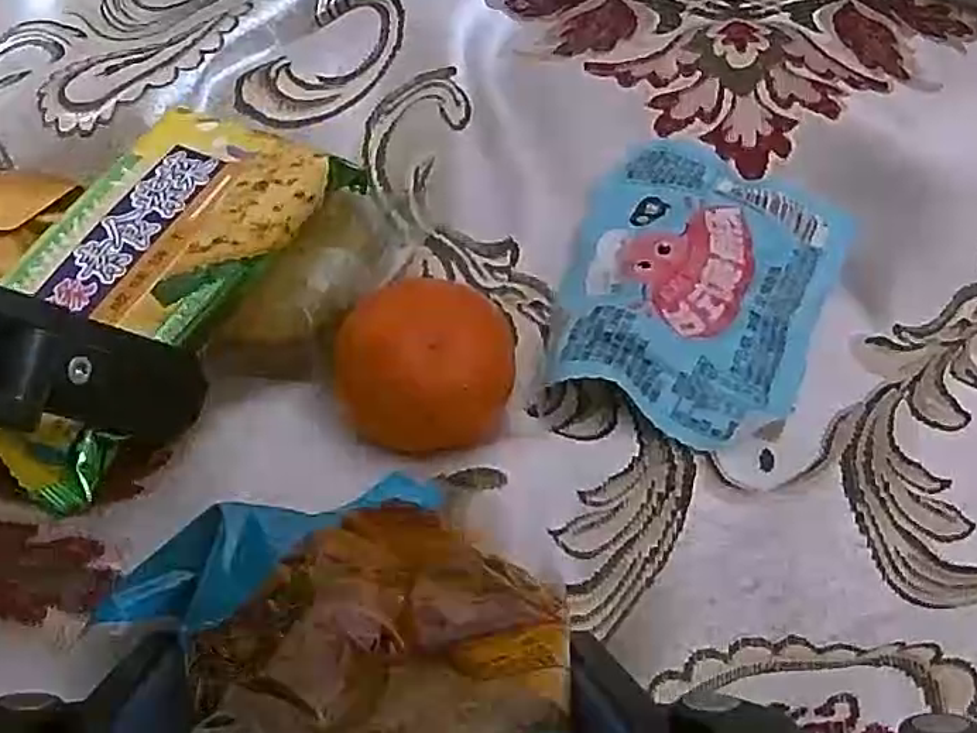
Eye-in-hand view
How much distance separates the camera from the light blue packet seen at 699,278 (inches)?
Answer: Estimated at 9 in.
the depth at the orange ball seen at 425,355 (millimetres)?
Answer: The depth is 212 mm.
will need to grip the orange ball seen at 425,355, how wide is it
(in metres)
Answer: Just about 0.04 m.
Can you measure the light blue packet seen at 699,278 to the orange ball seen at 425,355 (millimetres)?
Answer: Close to 71 mm.
